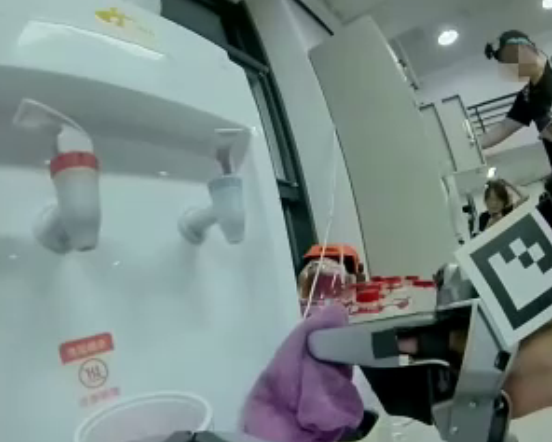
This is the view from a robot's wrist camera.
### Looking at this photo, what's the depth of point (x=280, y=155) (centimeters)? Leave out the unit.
166

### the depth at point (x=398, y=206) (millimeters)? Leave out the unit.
1339

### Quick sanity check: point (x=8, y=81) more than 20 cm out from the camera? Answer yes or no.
no

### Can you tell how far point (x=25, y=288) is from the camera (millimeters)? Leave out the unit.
110

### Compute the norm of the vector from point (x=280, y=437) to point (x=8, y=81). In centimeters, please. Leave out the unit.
32

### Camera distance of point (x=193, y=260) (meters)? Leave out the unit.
0.22

